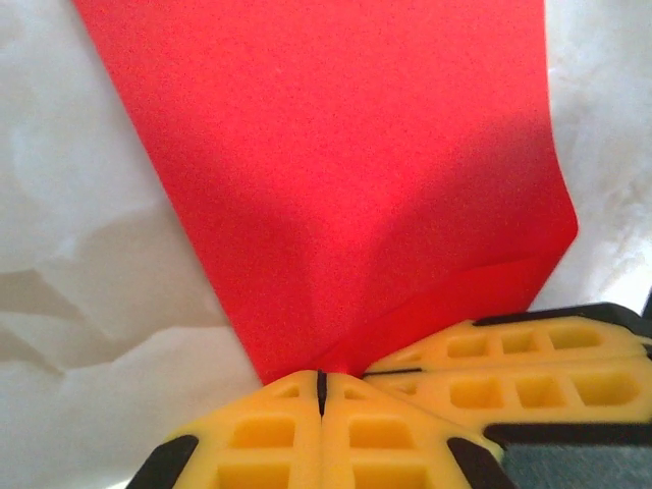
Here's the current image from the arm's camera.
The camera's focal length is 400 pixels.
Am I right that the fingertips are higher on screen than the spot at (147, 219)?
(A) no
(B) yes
(A) no
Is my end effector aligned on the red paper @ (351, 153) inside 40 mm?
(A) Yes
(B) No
(B) No
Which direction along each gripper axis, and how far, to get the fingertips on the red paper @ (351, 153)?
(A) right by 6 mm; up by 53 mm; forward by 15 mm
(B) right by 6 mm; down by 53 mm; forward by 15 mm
(A) right by 6 mm; up by 53 mm; forward by 15 mm
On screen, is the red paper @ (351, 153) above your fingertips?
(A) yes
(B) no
(A) yes
